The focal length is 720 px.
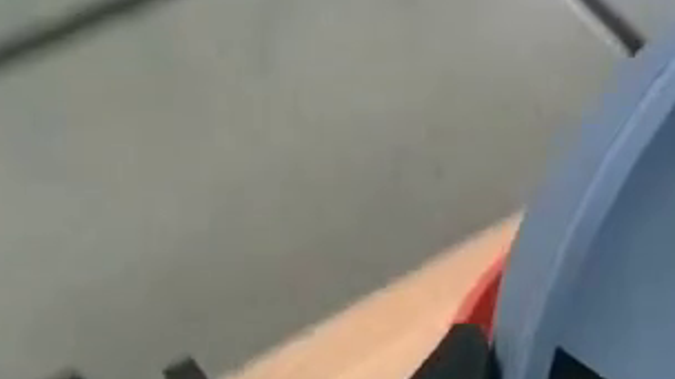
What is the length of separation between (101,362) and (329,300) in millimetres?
421

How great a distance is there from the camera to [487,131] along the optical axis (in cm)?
154.3

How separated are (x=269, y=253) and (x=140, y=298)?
25.1 centimetres

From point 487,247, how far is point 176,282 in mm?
1164

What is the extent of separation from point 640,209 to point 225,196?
4.662 ft

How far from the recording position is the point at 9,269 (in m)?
1.448

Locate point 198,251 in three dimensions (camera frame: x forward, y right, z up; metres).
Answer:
(1.436, -0.264, -0.123)

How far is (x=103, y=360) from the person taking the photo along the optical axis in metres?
1.334

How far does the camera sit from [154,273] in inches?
55.89

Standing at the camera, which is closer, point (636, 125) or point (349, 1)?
point (636, 125)

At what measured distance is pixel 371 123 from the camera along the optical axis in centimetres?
157.5

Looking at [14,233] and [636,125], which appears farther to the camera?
[14,233]

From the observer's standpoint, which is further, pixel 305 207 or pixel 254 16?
pixel 254 16

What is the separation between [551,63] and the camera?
1.632 m

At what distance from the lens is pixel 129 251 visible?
57.01 inches

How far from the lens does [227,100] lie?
5.366 ft

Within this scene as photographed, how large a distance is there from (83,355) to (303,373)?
116.7 cm

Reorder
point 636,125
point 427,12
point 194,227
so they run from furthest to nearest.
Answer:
point 427,12, point 194,227, point 636,125

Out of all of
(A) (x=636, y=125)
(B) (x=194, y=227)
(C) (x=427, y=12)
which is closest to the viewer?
(A) (x=636, y=125)

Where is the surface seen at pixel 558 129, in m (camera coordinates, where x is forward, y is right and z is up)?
(1.530, 0.482, 0.131)

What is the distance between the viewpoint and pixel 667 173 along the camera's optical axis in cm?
10.7

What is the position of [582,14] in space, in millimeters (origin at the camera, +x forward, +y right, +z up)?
(1710, 597, 426)

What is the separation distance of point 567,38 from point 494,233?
1.486 m
